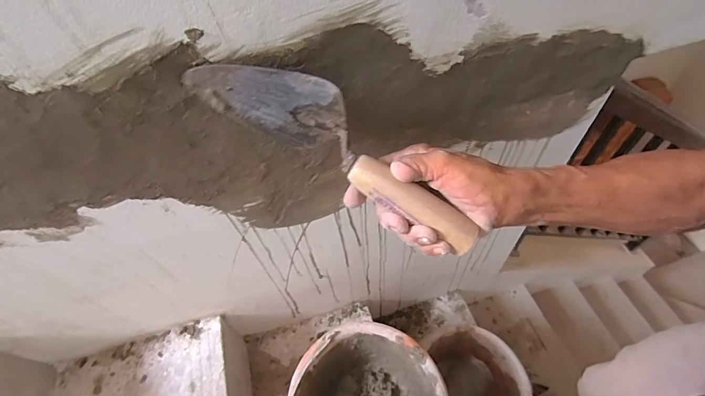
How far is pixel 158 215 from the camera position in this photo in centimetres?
42.6

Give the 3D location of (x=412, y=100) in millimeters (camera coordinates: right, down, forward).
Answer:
(68, -111, 411)

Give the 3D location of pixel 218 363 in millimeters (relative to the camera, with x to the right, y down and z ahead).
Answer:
(-230, 283, 619)

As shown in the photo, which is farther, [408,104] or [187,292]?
[187,292]

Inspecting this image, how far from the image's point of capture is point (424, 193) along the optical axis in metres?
0.310

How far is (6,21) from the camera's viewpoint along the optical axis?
23.6cm

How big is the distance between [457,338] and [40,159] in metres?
0.772

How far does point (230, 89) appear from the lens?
30.2 centimetres

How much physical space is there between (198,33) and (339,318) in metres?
0.674

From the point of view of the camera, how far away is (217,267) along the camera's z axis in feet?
1.802

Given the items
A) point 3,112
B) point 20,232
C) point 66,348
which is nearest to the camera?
point 3,112

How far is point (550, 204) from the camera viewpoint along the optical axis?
0.319 m

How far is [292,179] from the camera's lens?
452 mm

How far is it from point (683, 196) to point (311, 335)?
0.692 m

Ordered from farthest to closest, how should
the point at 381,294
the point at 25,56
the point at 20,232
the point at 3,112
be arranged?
the point at 381,294
the point at 20,232
the point at 3,112
the point at 25,56

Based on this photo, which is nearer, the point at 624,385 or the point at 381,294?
the point at 624,385

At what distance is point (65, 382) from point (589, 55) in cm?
93.4

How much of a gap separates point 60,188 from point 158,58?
0.182m

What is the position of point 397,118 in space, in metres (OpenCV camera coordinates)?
(0.054, -0.094, 0.428)

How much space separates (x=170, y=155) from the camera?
14.34 inches

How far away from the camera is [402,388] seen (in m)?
0.695

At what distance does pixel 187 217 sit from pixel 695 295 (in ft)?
7.204
